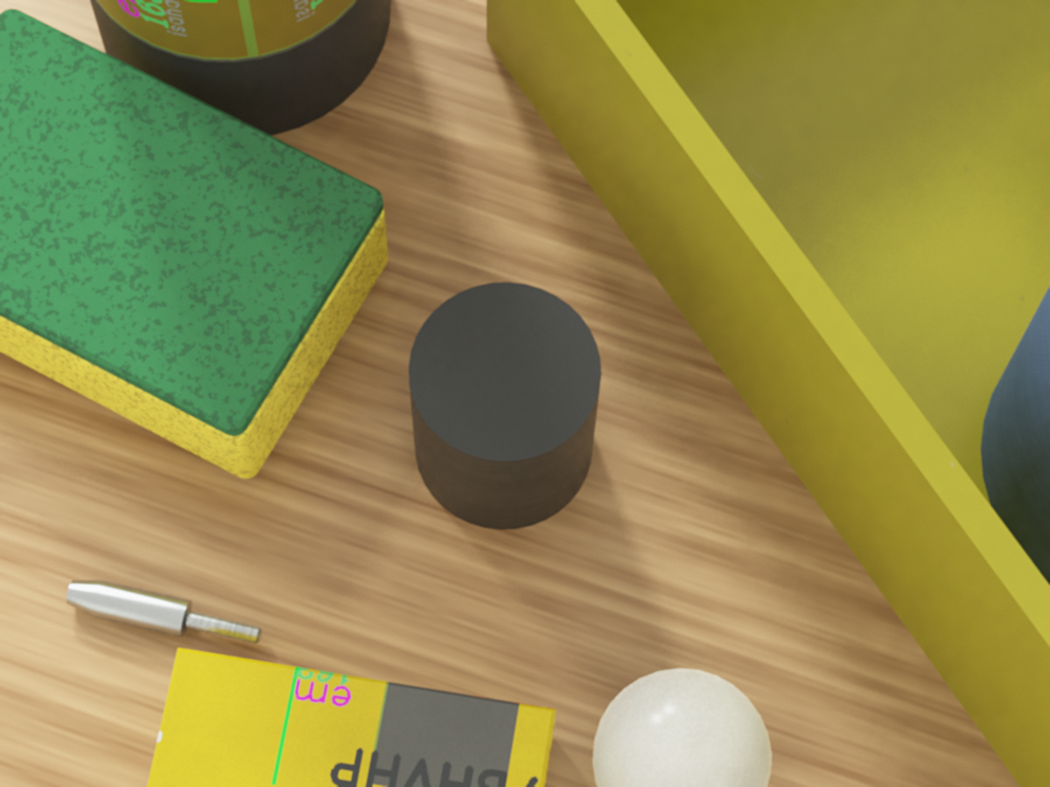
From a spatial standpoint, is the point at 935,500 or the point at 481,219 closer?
the point at 935,500

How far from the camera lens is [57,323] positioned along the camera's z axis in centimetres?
56.1

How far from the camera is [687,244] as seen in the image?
0.571m

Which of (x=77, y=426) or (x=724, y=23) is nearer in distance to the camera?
(x=77, y=426)

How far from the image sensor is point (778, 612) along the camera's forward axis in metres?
0.577

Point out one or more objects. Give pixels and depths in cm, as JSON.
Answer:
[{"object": "sponge", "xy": [169, 248], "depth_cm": 56.9}, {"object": "ball", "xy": [682, 734], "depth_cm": 52.5}]

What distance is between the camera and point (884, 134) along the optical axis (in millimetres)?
620

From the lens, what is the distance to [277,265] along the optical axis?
1.862 ft

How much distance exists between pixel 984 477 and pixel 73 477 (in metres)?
0.219

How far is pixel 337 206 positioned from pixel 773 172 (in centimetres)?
11.6

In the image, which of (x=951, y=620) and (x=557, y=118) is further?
(x=557, y=118)

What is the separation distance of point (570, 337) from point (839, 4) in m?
0.142

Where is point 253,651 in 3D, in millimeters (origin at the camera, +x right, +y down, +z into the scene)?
(-64, 61, 572)

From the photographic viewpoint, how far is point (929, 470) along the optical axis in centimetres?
51.0

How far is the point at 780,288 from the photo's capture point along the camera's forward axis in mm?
528

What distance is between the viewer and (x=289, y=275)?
22.30 inches

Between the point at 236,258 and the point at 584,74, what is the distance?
0.092m

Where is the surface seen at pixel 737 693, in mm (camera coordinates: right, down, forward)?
(47, 66, 538)
